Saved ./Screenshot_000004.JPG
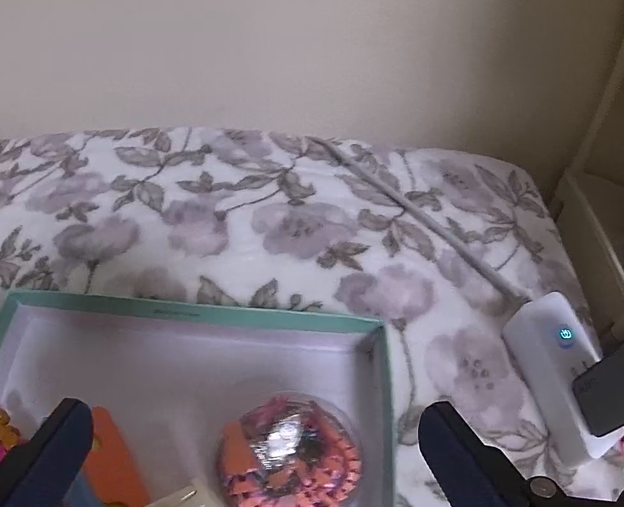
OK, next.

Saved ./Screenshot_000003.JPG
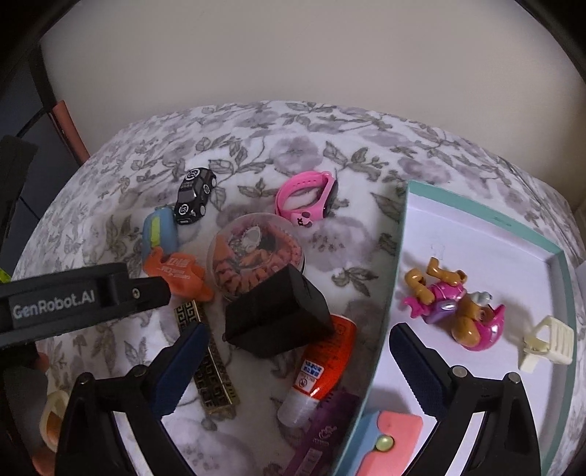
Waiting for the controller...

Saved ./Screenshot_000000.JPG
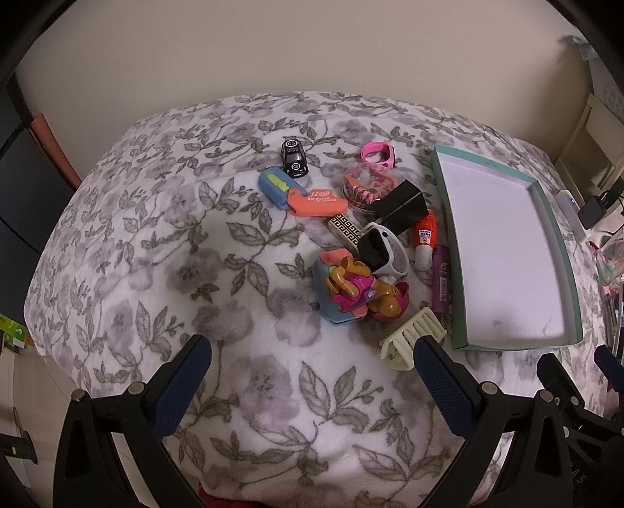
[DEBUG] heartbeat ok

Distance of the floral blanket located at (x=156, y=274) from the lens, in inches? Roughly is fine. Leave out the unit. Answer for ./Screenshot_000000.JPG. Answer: 10
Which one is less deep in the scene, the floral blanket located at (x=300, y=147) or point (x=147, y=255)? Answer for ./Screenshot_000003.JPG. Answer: point (x=147, y=255)
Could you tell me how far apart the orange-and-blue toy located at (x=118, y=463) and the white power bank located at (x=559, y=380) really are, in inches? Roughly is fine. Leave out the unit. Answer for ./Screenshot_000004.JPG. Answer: 10
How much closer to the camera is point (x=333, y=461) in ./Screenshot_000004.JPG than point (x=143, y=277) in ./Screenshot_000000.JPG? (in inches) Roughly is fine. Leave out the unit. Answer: 4
